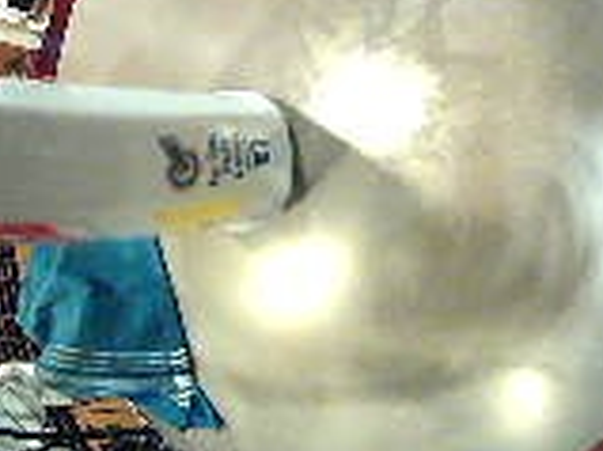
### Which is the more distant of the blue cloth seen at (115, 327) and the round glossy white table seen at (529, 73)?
blue cloth

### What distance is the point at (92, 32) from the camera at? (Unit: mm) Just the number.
316

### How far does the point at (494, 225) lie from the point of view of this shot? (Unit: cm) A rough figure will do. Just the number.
9

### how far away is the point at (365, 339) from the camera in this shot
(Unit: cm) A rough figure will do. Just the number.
13

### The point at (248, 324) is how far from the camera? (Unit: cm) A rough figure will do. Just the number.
18

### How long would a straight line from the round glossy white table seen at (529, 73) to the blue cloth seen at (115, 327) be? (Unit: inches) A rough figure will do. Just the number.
12

